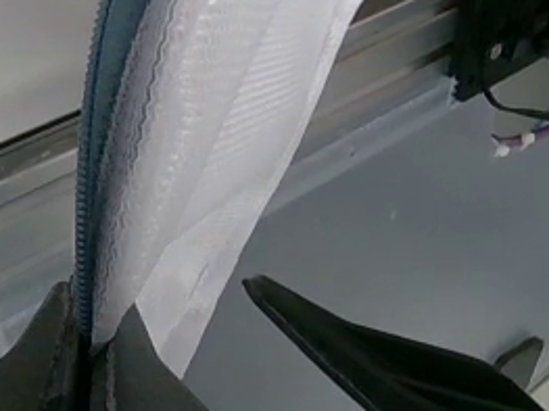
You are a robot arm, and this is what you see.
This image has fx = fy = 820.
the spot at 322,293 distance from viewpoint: 0.524 metres
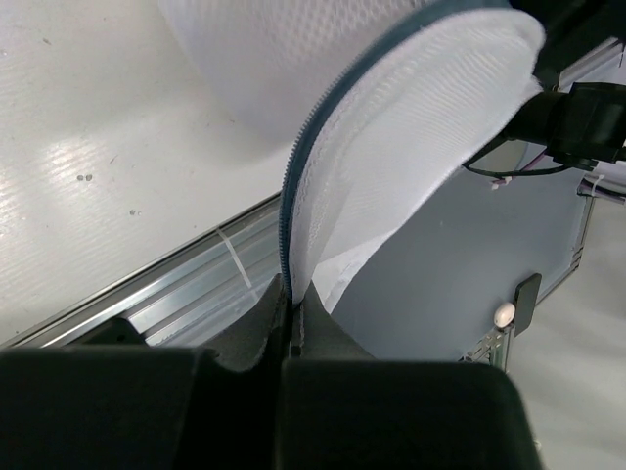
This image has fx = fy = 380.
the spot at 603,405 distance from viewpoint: 1.104 metres
